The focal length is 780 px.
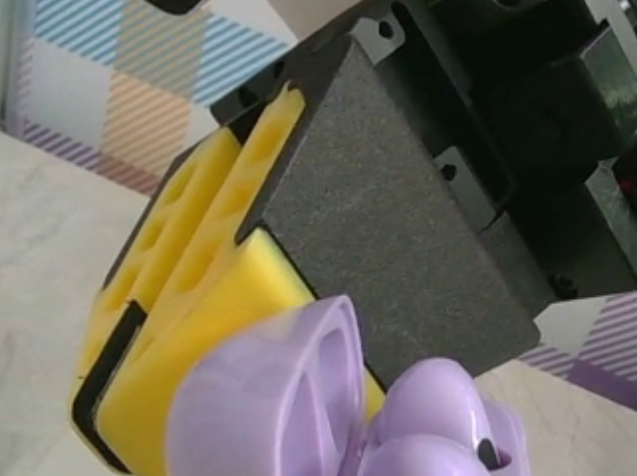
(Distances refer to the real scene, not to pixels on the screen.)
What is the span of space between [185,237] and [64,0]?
0.738 m

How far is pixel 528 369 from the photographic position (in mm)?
653

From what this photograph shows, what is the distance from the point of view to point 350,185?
0.372ft

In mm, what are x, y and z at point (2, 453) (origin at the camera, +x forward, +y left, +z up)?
(439, 169, -117)

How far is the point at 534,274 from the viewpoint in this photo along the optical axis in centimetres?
13.9

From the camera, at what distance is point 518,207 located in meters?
0.142

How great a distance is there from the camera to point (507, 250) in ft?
0.439

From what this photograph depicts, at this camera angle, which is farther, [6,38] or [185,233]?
[6,38]

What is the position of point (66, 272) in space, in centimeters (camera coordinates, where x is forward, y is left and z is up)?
(60.9, 18.5, -2.7)

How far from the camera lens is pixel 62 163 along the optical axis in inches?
30.31

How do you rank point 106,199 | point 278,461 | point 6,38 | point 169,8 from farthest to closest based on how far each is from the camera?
point 6,38 → point 106,199 → point 169,8 → point 278,461

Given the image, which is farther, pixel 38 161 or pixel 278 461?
pixel 38 161

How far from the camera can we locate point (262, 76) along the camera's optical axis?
169mm

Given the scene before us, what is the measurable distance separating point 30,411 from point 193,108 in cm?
40.0

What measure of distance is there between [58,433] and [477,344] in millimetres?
395

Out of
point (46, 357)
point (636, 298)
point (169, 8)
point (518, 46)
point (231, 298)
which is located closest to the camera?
point (231, 298)

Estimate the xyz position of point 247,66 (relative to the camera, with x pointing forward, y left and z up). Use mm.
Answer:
(763, 64, 160)

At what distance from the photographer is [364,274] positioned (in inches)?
4.41

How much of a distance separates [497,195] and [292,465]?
82 mm

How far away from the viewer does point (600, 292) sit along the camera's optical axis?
14.1 centimetres

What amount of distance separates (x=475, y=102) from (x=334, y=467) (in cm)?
8.1

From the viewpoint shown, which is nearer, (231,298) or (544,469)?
(231,298)
